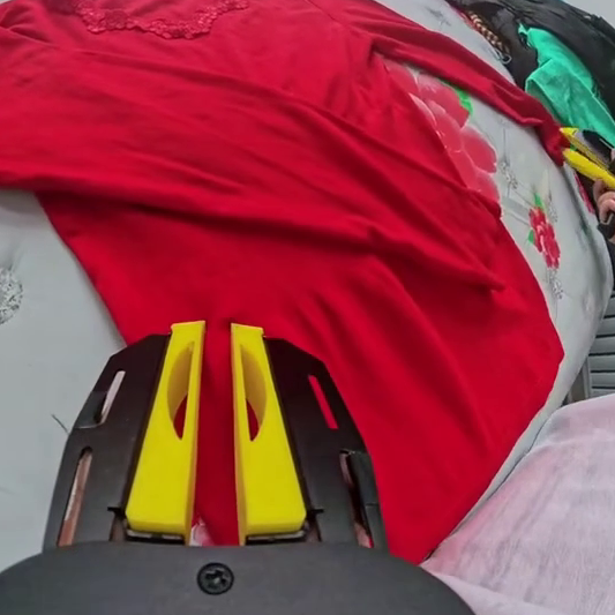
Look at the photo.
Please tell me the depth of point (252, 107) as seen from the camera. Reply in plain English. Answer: About 18.2 centimetres.
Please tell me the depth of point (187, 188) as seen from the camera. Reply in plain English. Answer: About 15.4 centimetres.
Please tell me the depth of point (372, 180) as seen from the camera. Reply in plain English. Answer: About 20.5 centimetres.
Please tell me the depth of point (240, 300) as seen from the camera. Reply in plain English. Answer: About 16.1 centimetres.
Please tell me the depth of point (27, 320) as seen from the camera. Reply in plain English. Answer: About 11.9 centimetres.
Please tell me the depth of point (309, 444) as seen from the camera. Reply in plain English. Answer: About 7.7 centimetres.
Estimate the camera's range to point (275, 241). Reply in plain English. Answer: 17.4 centimetres from the camera.
